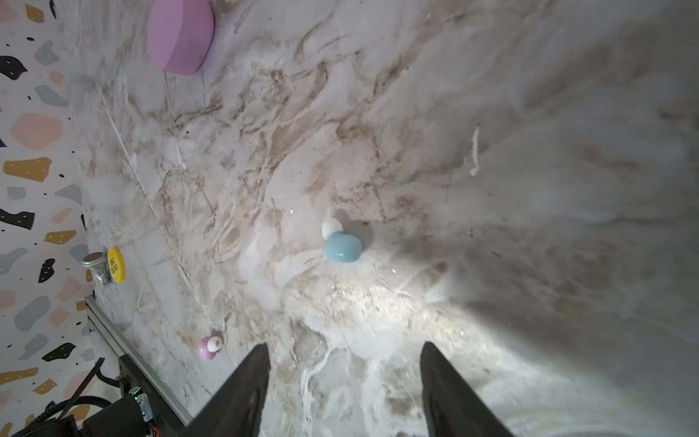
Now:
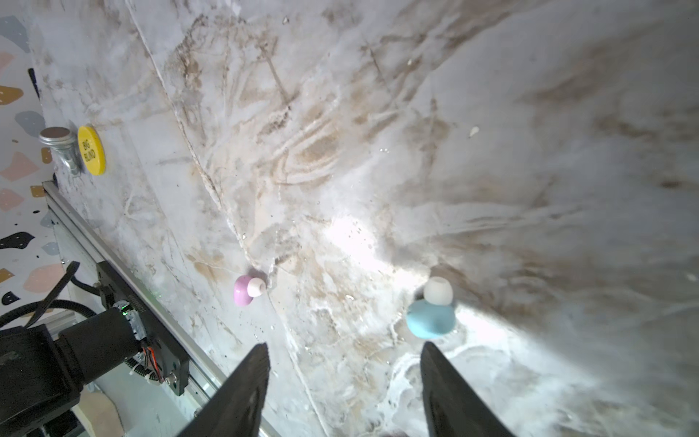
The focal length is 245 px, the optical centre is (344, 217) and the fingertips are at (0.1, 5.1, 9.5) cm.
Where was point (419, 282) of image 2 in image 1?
[295, 311]
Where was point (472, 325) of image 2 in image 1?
[326, 334]
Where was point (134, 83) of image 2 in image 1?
[139, 214]
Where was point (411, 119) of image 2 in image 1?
[266, 210]
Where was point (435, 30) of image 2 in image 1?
[263, 165]
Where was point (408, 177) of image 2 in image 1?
[273, 243]
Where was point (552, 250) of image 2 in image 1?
[341, 271]
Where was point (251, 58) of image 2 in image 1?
[194, 190]
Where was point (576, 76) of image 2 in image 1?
[317, 178]
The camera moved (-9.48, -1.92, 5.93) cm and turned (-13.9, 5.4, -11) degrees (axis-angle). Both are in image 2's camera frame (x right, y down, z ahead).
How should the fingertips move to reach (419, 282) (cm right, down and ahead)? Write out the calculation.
Match in image 1: (295, 311)
Lens distortion: small
With the camera's turn undone = (295, 311) rotated by (13.9, -5.4, 11) degrees = (263, 237)
Parallax in x = 263 - 419 = -156 px
Pixels from centre = 263 - 344 = -81 px
Depth = (focal length * move right - pixels from centre * move ahead) / parallax = (245 * (-9.48) - (-81) * 5.93) / (-156) = (-2322.6 - (-480.33)) / (-156) = -1842.27 / (-156) = 11.8 cm
Right of the camera ≈ 3.6 cm
Down from the camera ≈ 2.9 cm
From the fingertips = (right, down, depth) - fingertips = (3.6, 2.9, 11.8) - (0.1, 5.1, 9.5) = (3.5, -2.2, 2.3) cm
If I closed now, would that point be between the fingertips? no
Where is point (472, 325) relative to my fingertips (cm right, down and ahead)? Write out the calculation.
Match in image 1: (326, 334)
Lens distortion: small
With the camera's turn undone = (326, 334) rotated by (13.9, -5.4, 11) degrees = (290, 262)
Parallax in x = 290 - 472 = -182 px
Pixels from centre = 290 - 344 = -54 px
Depth = (focal length * move right - pixels from centre * move ahead) / parallax = (245 * (-9.48) - (-54) * 5.93) / (-182) = (-2322.6 - (-320.22)) / (-182) = -2002.38 / (-182) = 11.0 cm
Right of the camera ≈ 5.8 cm
Down from the camera ≈ 4.6 cm
From the fingertips = (right, down, depth) - fingertips = (5.8, 4.6, 11.0) - (0.1, 5.1, 9.5) = (5.7, -0.5, 1.5) cm
If I closed now, would that point be between the fingertips? no
